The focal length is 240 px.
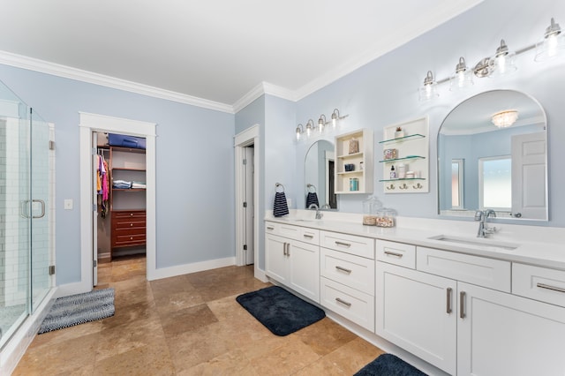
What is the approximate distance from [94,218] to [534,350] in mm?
4240

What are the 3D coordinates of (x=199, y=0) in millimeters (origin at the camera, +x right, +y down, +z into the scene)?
(-649, -1475, 1881)

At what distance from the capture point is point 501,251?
1.26 m

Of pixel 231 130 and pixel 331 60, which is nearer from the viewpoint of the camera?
pixel 331 60

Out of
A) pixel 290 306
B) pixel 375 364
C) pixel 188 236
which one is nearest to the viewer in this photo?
pixel 375 364

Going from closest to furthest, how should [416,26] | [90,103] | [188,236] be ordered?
[416,26]
[90,103]
[188,236]

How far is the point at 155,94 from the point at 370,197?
3263mm

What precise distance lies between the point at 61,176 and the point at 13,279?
4.04ft

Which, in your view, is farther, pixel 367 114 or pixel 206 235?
pixel 206 235

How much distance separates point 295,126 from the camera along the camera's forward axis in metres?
3.61

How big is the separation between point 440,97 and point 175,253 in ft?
12.4

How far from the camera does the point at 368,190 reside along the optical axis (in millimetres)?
2504

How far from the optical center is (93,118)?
305cm

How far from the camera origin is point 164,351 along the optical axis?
1859 millimetres

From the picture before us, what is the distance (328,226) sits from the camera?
2.37 m

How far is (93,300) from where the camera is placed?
2709 mm

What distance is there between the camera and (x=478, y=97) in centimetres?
179

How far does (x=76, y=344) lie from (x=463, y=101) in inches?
144

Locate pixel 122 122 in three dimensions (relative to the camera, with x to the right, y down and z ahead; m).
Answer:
(-2.17, -0.89, 3.24)

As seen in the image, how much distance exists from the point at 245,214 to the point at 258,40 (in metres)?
2.60

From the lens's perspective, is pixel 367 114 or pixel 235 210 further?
pixel 235 210

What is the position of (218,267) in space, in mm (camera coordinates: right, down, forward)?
(-1048, 1308, 3918)

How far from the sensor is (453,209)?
6.24 ft
